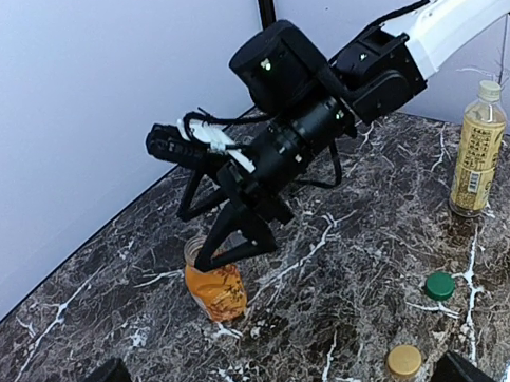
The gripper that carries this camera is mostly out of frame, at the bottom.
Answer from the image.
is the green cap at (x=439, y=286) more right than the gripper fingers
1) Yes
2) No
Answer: 1
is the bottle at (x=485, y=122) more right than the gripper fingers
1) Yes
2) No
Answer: 1
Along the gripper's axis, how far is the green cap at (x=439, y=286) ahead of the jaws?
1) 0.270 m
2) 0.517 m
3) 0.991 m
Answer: 1
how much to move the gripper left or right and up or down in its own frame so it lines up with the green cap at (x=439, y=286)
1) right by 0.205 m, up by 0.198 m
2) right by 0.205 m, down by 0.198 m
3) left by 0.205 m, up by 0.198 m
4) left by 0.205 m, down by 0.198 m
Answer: 2
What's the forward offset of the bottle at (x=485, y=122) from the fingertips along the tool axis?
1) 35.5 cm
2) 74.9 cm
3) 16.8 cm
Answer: 1
